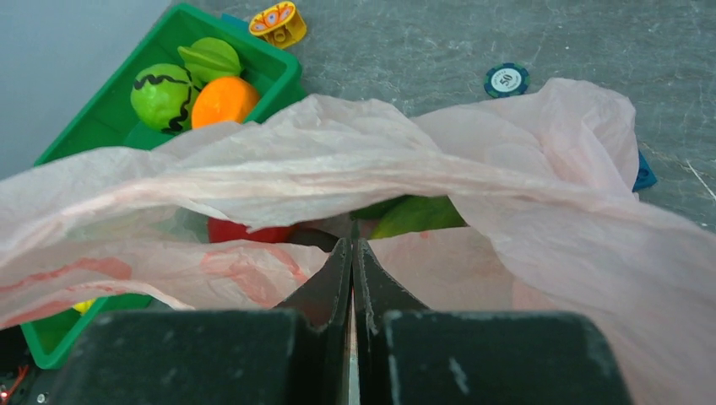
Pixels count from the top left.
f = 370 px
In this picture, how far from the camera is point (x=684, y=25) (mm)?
306 millimeters.
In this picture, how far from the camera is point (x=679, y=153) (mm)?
274 millimeters.
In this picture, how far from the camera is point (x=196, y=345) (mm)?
32 millimeters.
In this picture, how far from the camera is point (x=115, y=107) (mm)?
463 millimeters.
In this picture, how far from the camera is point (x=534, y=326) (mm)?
33 millimeters.
